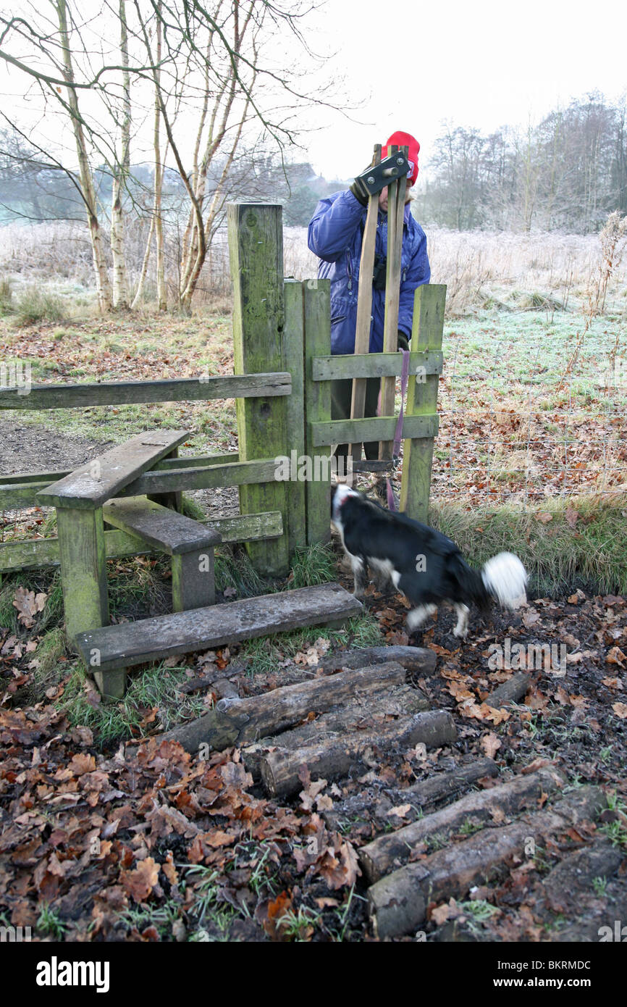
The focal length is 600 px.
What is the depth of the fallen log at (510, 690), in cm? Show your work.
Opposite edges: (487, 705), (531, 674)
Actual size ~ 32.5 cm
Apparent size = sqrt((531 - 487)**2 + (705 - 674)**2) = 54 px
Distance from the camera = focal length * actual size / apparent size = 600 * 32.5 / 54 = 361.1 cm
